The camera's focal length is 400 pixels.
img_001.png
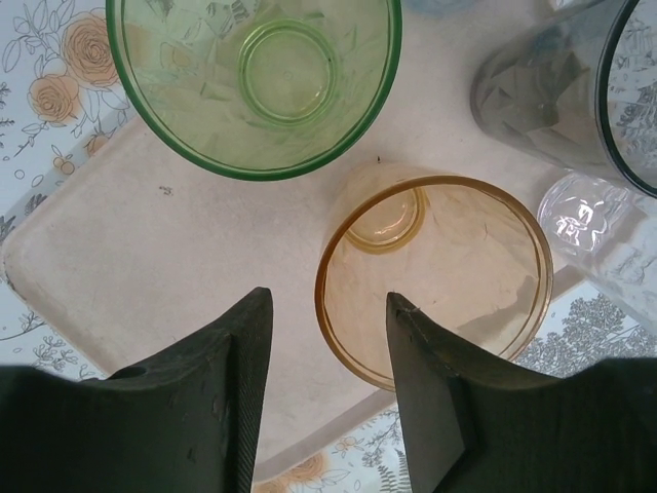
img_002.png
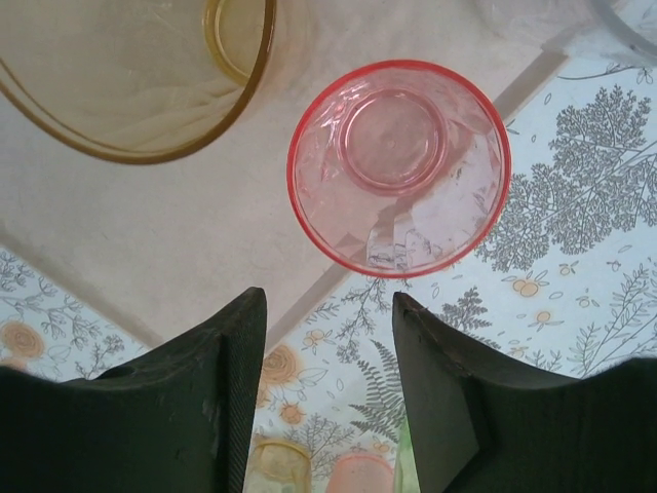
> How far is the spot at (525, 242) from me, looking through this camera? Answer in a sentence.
That's 25.2 cm.
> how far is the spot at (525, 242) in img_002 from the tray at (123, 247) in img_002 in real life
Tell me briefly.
Estimated: 27.3 cm.
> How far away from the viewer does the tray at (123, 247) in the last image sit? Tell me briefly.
Roughly 28.7 cm from the viewpoint.
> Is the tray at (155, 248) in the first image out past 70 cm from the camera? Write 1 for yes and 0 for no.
0
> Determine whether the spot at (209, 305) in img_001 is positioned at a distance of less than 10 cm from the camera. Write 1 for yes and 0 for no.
0
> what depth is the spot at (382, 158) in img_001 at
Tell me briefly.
26.2 cm.
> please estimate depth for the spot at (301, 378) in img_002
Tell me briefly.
About 32.1 cm from the camera.
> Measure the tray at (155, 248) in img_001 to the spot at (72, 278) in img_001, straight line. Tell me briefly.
~6.6 cm
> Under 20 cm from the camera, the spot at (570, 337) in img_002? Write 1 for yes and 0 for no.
0
